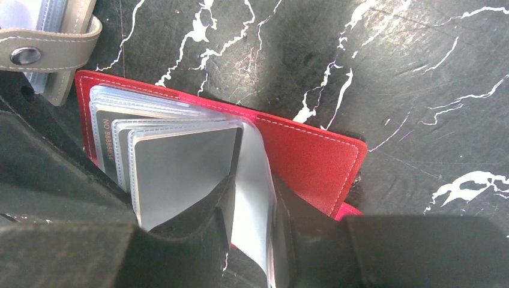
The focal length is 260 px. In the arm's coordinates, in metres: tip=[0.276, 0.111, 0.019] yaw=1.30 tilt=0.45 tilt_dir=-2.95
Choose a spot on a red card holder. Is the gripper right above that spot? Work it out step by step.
Red card holder: pixel (315, 156)
Where the gripper would land: (241, 177)
Gap right in the image: about 0.040 m
Gap up in the image: about 0.015 m
Image right, in the arm's axes = (cos(yaw), sin(yaw)) = (cos(1.30), sin(1.30)) = (0.267, 0.964)
Image up, in the arm's axes = (-sin(yaw), cos(yaw)) = (-0.964, 0.267)
Move = gap right * image right + gap up * image up = 0.040 * (0.267, 0.964) + 0.015 * (-0.964, 0.267) = (-0.004, 0.043) m
Goal = tip + move = (0.276, 0.111) + (-0.004, 0.043) = (0.272, 0.154) m
Length of the move = sqrt((-0.004)^2 + 0.043^2) = 0.043 m
Lined up (within 0.02 m)? 0.043 >= 0.02, so no
